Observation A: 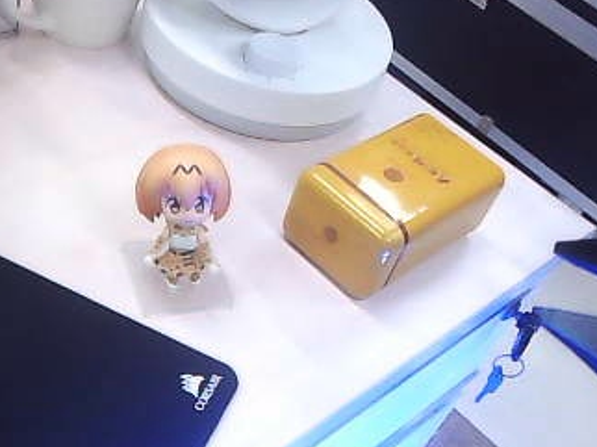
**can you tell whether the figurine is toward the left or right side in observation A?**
Left

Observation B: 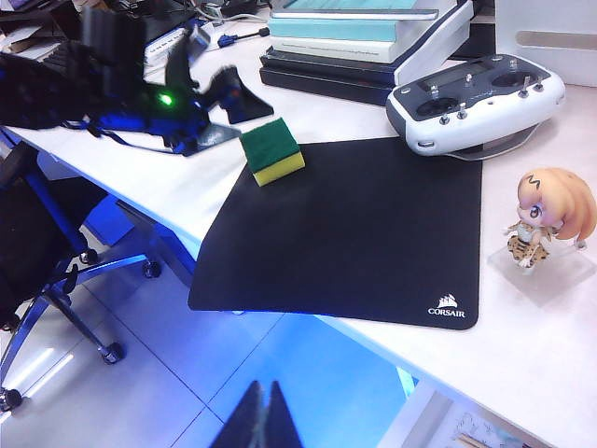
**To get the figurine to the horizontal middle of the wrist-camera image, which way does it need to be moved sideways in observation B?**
Left

